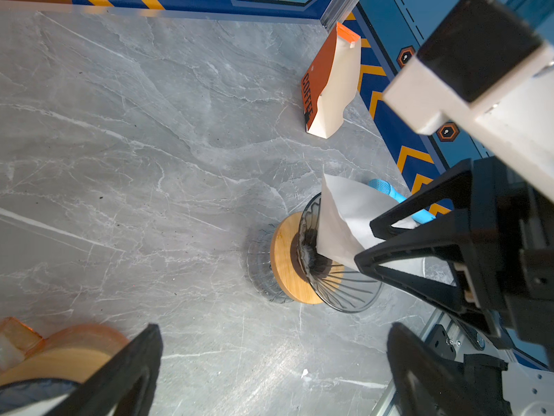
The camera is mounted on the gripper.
camera to the surface at [70, 256] distance pls
[1] 13 centimeters
[2] 103 centimeters
[3] 26 centimeters
[4] 51 centimeters
Answer:
3
camera to the surface at [229, 339] distance pls
[1] 15 centimeters
[2] 31 centimeters
[3] 7 centimeters
[4] 63 centimeters
Answer:
2
camera to the surface at [440, 192] distance pls
[1] 27 centimeters
[2] 16 centimeters
[3] 46 centimeters
[4] 78 centimeters
Answer:
2
